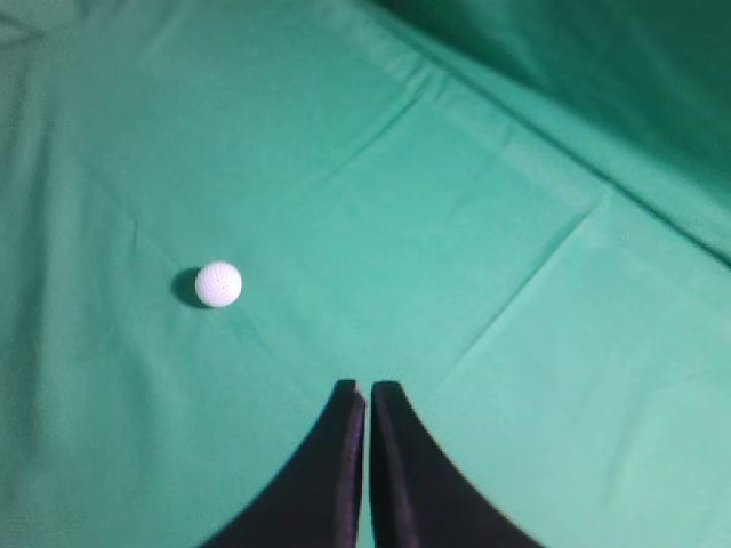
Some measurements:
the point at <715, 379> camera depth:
50.0 cm.
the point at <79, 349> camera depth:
51.3 cm.
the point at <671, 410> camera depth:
48.8 cm.
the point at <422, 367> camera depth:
50.7 cm.
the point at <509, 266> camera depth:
55.3 cm.
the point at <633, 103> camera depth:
55.0 cm.
